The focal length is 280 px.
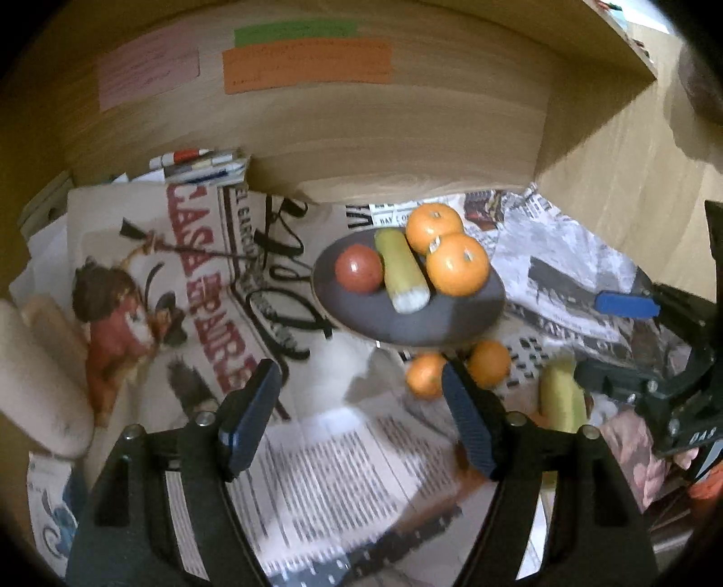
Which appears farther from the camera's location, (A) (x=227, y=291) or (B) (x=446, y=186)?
(B) (x=446, y=186)

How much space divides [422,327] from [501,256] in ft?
0.597

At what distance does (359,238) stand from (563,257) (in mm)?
311

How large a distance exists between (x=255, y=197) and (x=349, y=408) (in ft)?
0.684

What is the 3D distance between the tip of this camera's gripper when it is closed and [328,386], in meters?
0.087

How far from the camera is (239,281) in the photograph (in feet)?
0.912

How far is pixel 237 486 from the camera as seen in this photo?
0.429 ft

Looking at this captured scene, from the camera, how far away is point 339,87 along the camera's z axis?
27.6cm

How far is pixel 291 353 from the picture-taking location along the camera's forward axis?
0.225 metres

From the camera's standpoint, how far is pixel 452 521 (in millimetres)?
120

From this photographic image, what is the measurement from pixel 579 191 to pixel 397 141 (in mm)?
326

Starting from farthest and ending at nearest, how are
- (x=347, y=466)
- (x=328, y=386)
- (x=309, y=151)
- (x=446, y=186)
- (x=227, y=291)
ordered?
(x=446, y=186)
(x=309, y=151)
(x=227, y=291)
(x=328, y=386)
(x=347, y=466)

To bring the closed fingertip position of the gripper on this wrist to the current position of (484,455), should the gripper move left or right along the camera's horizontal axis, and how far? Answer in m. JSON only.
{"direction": "right", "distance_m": 0.036}

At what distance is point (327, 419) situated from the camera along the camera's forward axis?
183 millimetres

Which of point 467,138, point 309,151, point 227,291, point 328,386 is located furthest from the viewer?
point 467,138

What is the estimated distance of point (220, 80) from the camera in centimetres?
22.3

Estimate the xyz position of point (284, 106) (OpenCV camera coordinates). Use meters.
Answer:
(-0.094, -0.224, 0.273)

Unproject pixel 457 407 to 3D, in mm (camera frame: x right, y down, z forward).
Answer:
(35, 43, 92)

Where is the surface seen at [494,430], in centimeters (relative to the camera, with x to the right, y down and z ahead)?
(3.9, 4.1, 6.7)

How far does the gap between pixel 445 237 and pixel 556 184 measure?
0.342m

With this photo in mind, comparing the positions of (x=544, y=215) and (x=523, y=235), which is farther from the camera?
(x=544, y=215)

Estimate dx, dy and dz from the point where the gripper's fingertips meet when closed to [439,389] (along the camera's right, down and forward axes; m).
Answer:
(0.056, 0.036, 0.053)

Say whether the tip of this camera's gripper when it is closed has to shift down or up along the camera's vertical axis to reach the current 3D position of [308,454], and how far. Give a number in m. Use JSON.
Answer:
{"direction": "down", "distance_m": 0.073}

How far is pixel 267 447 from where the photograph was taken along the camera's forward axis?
0.524 feet

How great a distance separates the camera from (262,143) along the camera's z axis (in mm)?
296

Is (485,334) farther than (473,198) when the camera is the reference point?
No

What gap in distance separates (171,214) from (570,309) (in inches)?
17.00
